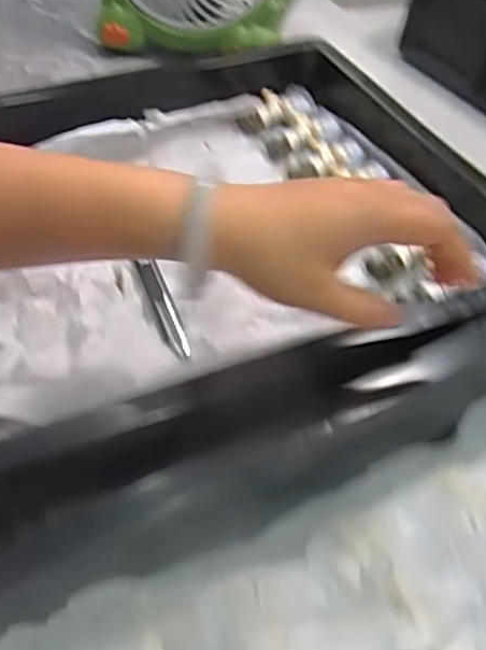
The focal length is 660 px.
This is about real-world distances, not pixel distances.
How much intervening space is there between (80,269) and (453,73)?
1.551 feet

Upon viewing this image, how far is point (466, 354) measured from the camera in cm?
36.5

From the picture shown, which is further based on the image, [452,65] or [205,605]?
[452,65]

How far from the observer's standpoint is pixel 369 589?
0.346m

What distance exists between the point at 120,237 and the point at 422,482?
0.207 meters

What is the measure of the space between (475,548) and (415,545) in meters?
0.030

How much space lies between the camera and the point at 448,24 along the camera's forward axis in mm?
660

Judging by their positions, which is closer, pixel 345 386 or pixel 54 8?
pixel 345 386

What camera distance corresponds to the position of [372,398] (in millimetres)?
344

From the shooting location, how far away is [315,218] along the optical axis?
302 millimetres

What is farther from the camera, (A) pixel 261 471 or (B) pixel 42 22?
(B) pixel 42 22

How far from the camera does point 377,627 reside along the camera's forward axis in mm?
335

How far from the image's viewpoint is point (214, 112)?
54.5 cm

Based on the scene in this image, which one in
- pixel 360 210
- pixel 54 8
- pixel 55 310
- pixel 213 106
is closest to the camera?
pixel 360 210

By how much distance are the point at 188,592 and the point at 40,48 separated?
0.603 meters

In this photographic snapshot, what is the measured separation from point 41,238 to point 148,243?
0.053 metres

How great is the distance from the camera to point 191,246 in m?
0.308

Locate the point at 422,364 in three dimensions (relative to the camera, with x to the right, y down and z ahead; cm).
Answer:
(8.7, 1.7, 35.6)

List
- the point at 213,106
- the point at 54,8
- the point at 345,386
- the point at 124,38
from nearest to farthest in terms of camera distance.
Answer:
1. the point at 345,386
2. the point at 213,106
3. the point at 124,38
4. the point at 54,8

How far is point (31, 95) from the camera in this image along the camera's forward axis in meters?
0.481

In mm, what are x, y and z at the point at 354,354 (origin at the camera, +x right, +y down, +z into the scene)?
(54, 12, 355)

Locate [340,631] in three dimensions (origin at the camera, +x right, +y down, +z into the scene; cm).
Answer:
(4.1, 13.5, 33.2)

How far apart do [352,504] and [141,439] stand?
0.121m
